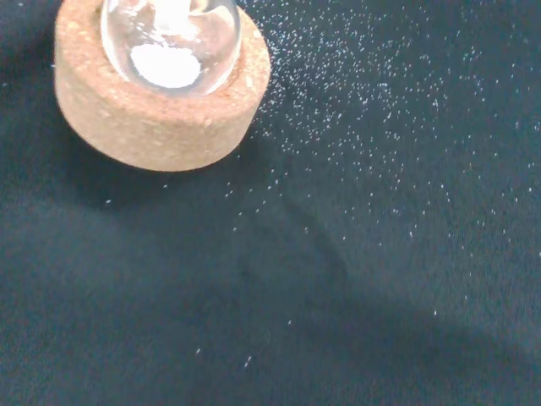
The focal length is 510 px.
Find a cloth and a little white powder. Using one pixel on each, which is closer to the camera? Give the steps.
Cloth: pixel (350, 261), depth ≈ 20.2 cm
Little white powder: pixel (172, 68), depth ≈ 18.0 cm
Depths: 18.0 < 20.2
Closer: little white powder
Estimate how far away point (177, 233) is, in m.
0.183
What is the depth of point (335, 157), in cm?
22.9
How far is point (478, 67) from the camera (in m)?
0.308
